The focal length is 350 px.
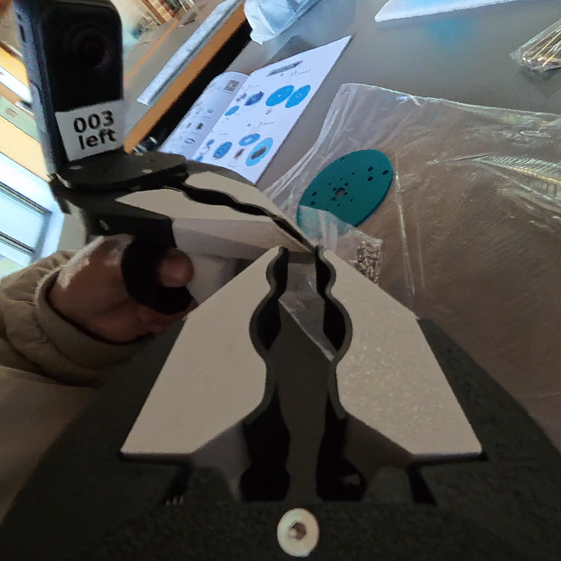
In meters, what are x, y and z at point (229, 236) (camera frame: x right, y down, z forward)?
(-0.022, -0.020, 0.159)

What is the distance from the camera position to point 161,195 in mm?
184

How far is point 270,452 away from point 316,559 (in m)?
0.147

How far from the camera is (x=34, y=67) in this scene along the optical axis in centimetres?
18.6

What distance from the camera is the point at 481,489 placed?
0.181ft

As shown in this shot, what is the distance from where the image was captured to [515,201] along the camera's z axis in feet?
0.546

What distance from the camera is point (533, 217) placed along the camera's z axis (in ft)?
0.513

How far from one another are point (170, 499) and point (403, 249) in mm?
171

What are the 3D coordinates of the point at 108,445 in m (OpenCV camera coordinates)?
(-0.031, 0.030, 0.067)

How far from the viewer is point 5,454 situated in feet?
0.727

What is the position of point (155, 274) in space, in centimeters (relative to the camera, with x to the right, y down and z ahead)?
(-6.2, -0.3, 18.6)

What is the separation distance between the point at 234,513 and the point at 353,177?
0.803 ft

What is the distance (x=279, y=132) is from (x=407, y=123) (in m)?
0.173

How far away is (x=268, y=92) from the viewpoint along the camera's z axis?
470 mm

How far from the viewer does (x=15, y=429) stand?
237 millimetres

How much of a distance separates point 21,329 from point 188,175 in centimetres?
17.7

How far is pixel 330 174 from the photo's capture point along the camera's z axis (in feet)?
0.928
